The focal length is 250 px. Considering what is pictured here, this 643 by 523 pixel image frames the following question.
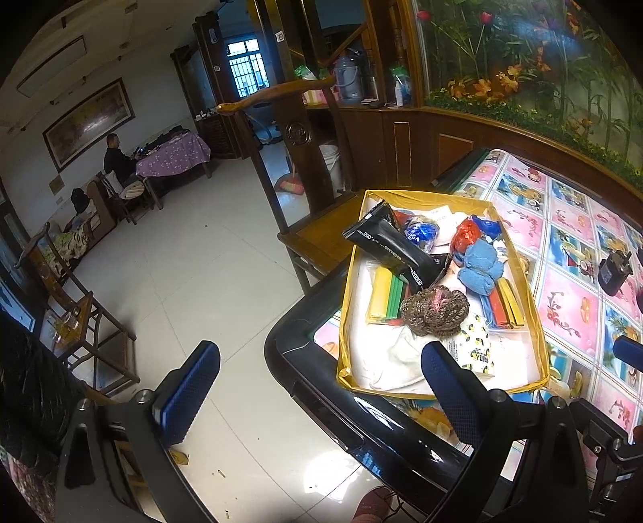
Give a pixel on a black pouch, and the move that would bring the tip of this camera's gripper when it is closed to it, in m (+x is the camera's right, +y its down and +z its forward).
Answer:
(386, 246), offset (0.077, -0.064, 0.152)

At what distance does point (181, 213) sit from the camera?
2526 millimetres

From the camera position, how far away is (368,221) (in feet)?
1.00

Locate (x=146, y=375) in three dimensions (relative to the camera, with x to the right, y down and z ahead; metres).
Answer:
(-1.054, 0.631, 1.117)

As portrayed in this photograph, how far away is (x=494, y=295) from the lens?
0.809 feet

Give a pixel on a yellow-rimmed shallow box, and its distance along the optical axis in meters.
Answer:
[346, 318], 0.251 meters

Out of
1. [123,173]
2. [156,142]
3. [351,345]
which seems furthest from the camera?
[156,142]

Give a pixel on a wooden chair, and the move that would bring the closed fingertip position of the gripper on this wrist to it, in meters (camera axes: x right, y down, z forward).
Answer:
(322, 237), offset (0.005, -0.150, 0.733)

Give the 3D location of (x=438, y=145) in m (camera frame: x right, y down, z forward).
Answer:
(0.747, -0.796, 1.290)

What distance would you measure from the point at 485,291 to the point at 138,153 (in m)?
4.00

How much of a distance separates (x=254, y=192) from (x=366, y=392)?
8.257 feet

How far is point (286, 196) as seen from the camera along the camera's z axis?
2217 millimetres

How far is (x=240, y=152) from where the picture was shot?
348.1 cm

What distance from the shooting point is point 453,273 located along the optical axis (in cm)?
28.1

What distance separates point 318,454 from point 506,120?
186.3 centimetres

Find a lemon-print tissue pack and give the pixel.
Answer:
(474, 348)

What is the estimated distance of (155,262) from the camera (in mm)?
1911

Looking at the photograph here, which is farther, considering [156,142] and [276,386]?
[156,142]

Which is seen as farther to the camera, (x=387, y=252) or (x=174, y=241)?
(x=174, y=241)

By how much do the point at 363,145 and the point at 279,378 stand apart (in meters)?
1.66

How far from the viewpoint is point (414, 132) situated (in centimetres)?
134.0

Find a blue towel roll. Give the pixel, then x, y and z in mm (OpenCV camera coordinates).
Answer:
(480, 268), at (186, -3, 244)
